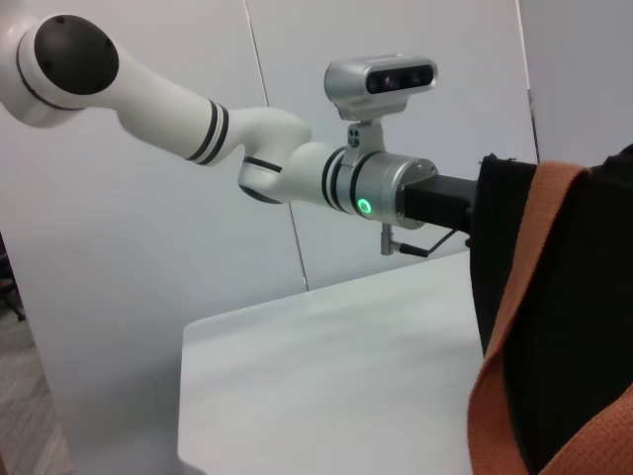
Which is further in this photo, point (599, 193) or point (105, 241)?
point (105, 241)

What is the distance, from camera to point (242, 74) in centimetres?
85.7

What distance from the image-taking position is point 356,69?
0.48 m

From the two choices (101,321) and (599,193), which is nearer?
(599,193)

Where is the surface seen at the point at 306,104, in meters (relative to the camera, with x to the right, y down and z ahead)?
(-0.025, -0.198, 0.884)

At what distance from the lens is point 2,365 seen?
2821mm

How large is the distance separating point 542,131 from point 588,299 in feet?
2.30

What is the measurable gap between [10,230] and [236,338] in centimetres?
36.1

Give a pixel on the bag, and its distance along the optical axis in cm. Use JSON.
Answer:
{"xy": [584, 298], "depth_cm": 31.7}

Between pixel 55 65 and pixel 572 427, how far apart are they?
0.43m

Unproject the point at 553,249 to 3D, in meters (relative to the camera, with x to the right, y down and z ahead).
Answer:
(0.125, 0.006, 0.328)

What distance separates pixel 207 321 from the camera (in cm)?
85.7

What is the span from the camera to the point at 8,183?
2.712 feet

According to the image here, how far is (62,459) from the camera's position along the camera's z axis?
72.96 inches

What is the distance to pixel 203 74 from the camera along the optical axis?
2.778ft

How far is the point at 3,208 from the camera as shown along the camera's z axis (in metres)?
0.83

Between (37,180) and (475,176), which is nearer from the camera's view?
(37,180)

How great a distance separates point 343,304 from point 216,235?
22.3cm
